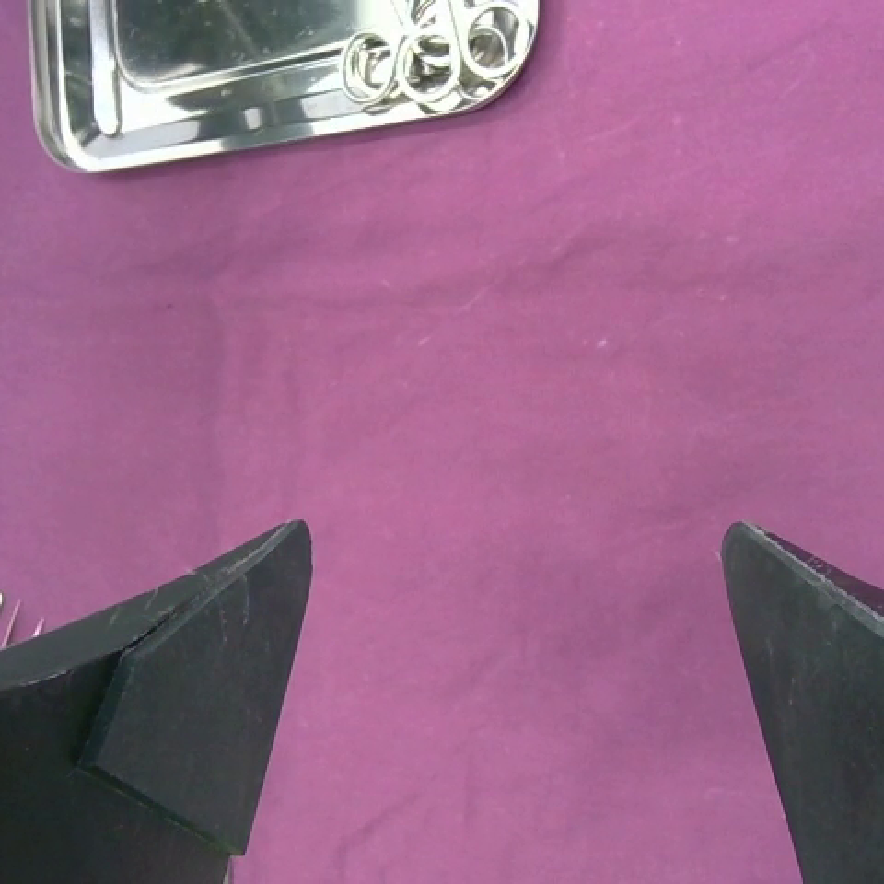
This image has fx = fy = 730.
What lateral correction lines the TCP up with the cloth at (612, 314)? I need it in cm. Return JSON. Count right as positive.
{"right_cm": 3.4}
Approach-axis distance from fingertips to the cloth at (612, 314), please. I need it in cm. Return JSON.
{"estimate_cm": 12.8}
